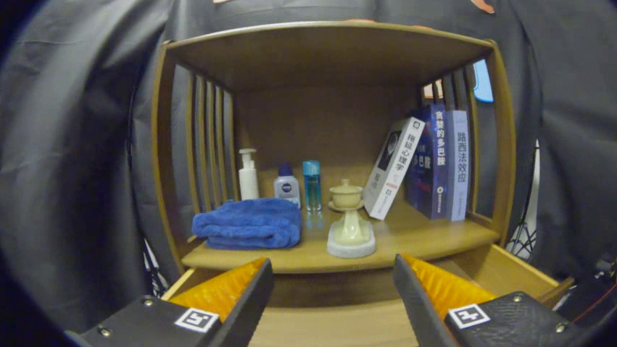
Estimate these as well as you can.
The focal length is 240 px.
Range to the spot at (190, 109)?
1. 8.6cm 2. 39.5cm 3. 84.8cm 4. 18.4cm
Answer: 2. 39.5cm
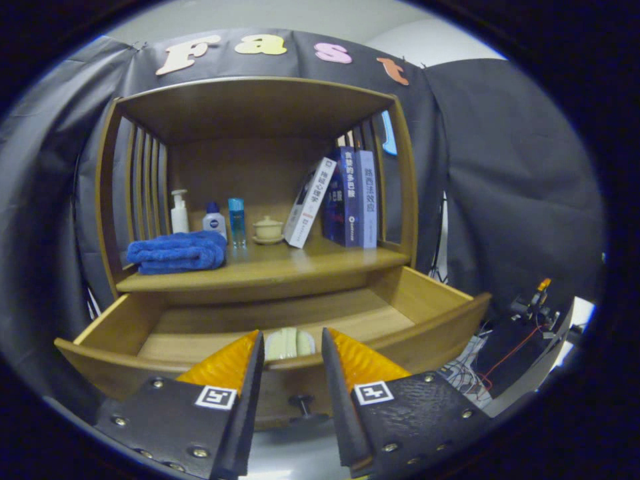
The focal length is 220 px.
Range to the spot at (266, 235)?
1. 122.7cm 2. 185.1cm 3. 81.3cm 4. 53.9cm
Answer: 4. 53.9cm
